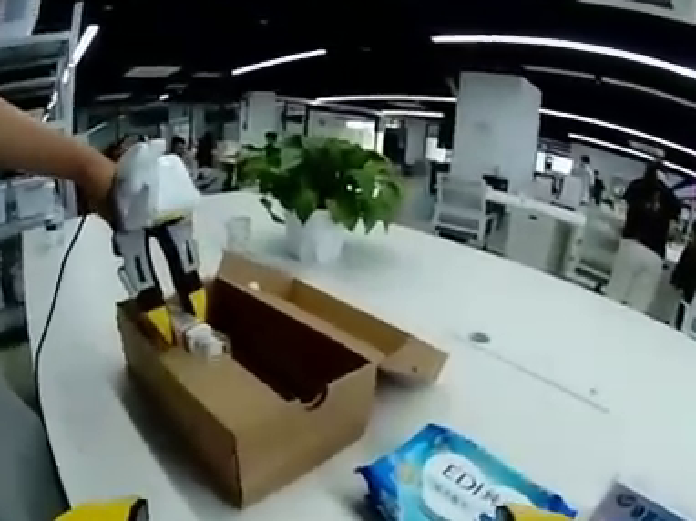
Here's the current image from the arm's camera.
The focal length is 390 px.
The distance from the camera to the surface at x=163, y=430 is 33 cm.
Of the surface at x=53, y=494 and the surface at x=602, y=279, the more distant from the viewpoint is the surface at x=602, y=279.
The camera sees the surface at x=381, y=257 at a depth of 100 cm.
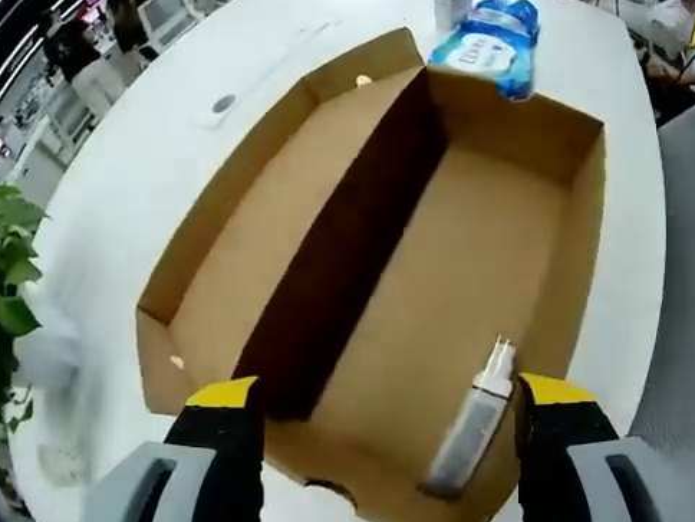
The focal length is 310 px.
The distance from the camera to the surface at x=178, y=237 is 25 cm.
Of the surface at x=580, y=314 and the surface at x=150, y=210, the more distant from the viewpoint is the surface at x=150, y=210.
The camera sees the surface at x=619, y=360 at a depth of 16 cm.
